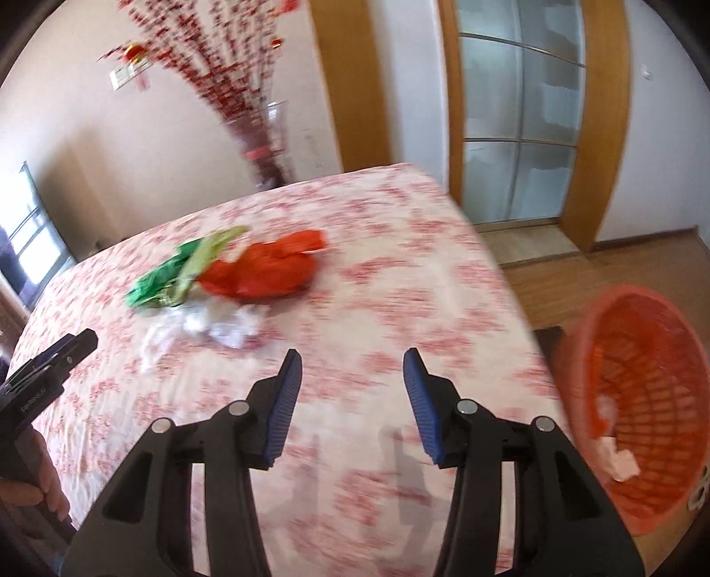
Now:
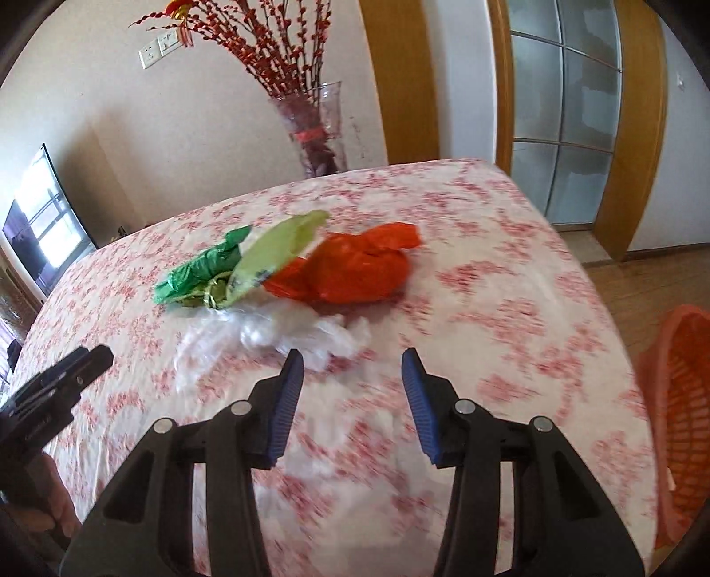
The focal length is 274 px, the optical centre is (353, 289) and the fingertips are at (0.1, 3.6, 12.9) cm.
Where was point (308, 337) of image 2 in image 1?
[230, 322]
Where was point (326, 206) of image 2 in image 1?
[264, 218]
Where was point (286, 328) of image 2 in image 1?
[216, 316]
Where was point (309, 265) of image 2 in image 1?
[233, 268]
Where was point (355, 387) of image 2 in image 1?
[264, 361]
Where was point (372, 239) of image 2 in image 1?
[282, 244]
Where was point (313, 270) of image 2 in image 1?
[234, 271]
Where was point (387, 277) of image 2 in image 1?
[291, 275]
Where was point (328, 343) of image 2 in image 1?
[243, 326]
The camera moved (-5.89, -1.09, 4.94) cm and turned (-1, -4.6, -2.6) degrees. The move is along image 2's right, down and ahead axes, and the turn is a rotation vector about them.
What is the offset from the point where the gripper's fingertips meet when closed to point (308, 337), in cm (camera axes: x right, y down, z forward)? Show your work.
Match in image 1: (230, 322)
Lens distortion: too large to triangulate
Depth ≈ 17.5 cm
Right of the camera = (x − centre x) × depth ÷ focal length = (308 − 353) × 17.5 ÷ 274 = -2.9 cm
Down from the camera = (y − centre y) × depth ÷ focal length = (337 − 289) × 17.5 ÷ 274 = 3.1 cm
Offset = (right, down, depth) − fingertips = (-2.9, 3.1, 17.5) − (0.1, 3.6, 12.9) = (-3.0, -0.5, 4.6) cm
Between the fingers? no
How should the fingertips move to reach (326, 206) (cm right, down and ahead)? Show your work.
Match in image 1: (264, 218)
Lens distortion: too large to triangulate
Depth ≈ 33.0 cm
Right of the camera ≈ -3.3 cm
Down from the camera ≈ -10.5 cm
Offset = (right, down, depth) − fingertips = (-3.3, -10.5, 33.0) − (0.1, 3.6, 12.9) = (-3.4, -14.1, 20.1) cm
Between the fingers? no
